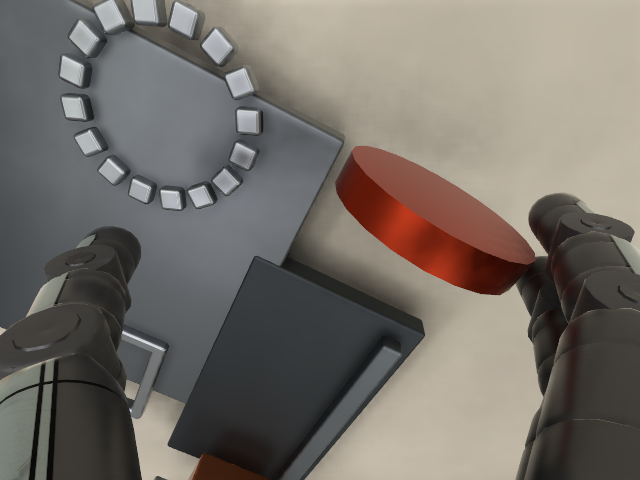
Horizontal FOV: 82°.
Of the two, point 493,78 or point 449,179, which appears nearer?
point 493,78

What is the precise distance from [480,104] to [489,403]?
18.8 centimetres

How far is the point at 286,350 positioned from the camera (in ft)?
0.69

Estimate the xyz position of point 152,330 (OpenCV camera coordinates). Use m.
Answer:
(-0.098, 0.053, 0.216)

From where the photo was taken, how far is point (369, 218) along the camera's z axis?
0.337ft

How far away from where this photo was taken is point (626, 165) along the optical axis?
16.7cm

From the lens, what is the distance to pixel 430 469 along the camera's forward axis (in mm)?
278

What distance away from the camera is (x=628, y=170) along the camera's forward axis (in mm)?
168

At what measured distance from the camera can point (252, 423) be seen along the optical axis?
24.3cm

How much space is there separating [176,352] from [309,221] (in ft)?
0.38

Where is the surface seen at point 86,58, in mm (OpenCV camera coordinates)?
(-96, -75, 152)

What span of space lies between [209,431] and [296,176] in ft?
0.63

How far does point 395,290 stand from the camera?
21.0 centimetres

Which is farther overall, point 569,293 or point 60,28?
point 60,28

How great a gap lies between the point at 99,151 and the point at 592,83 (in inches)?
8.42

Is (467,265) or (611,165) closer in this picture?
(467,265)

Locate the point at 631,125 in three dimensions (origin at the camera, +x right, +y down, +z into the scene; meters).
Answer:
(0.134, -0.049, 0.159)

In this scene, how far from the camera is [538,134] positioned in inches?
6.50

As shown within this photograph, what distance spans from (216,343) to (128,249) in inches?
4.25

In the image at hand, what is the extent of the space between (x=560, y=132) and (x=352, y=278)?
0.398 ft

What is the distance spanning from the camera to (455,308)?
0.693 feet

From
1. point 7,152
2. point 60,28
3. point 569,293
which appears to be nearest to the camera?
point 569,293

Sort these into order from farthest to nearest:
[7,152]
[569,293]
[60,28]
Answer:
[7,152] > [60,28] > [569,293]
